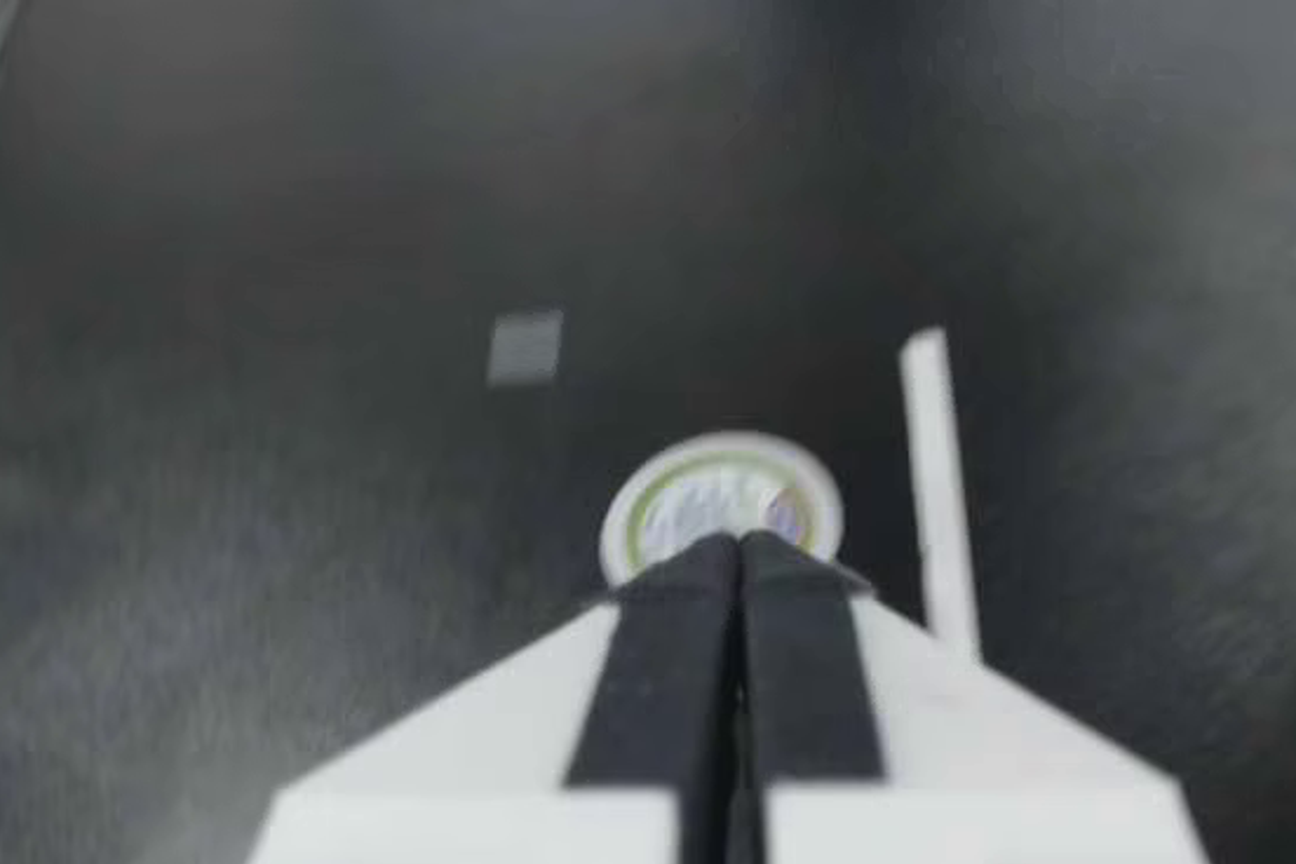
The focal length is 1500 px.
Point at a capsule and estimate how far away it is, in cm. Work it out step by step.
Position in the image: (721, 503)
Opposite edges: (607, 516), (838, 490)
Apparent span = sqrt((838 - 607)^2 + (516 - 490)^2) = 232 px
Physical span ≈ 5.6 cm
Distance = focal length * physical span / apparent span = 1500 * 5.6 / 232 = 36.2 cm
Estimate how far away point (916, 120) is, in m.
0.435
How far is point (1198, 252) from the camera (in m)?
0.392
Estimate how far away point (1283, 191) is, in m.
0.400
